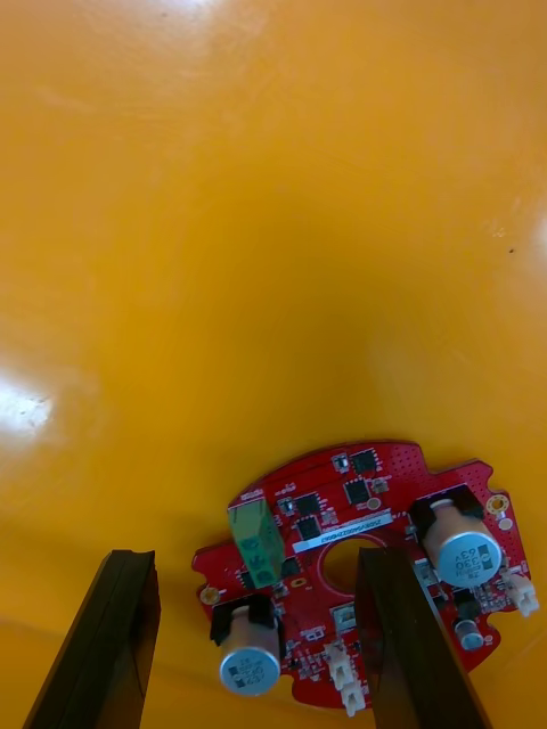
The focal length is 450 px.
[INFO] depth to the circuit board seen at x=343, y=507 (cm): 12
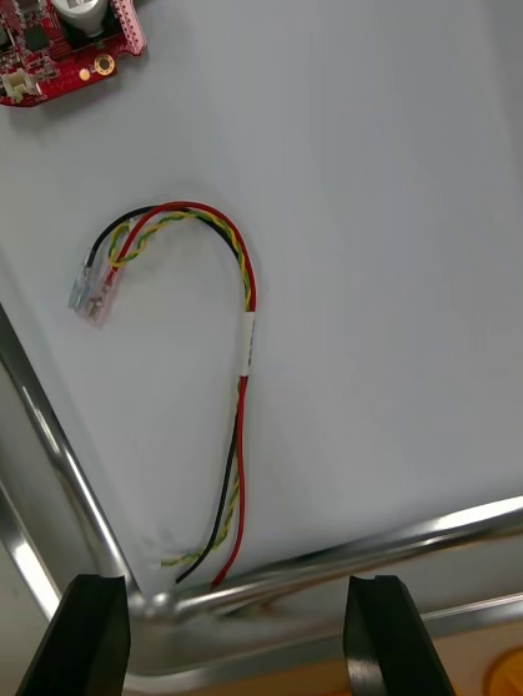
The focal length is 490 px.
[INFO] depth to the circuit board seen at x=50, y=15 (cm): 15
